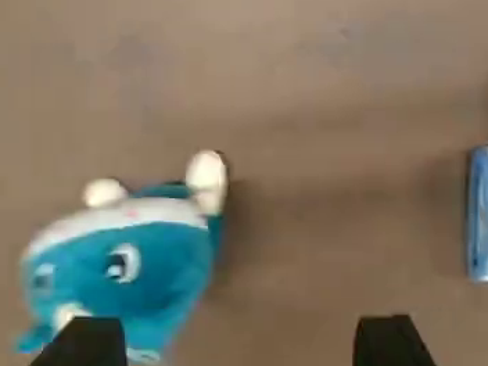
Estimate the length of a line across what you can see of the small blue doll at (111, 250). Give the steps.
Actual size ≈ 12.9 cm
Opposite edges: (31, 243), (212, 260)
Apparent size = √((212 − 31)² + (260 − 243)²) = 182 px
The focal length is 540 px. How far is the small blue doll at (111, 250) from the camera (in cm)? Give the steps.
Distance from the camera = focal length × actual size ÷ apparent size = 540 × 12.9 ÷ 182 = 38.3 cm
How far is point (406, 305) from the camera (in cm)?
53.7
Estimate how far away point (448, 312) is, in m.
0.536
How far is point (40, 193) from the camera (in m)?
0.528
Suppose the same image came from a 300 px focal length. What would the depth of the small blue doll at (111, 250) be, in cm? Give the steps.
Distance from the camera = focal length × actual size ÷ apparent size = 300 × 12.9 ÷ 182 = 21.3 cm
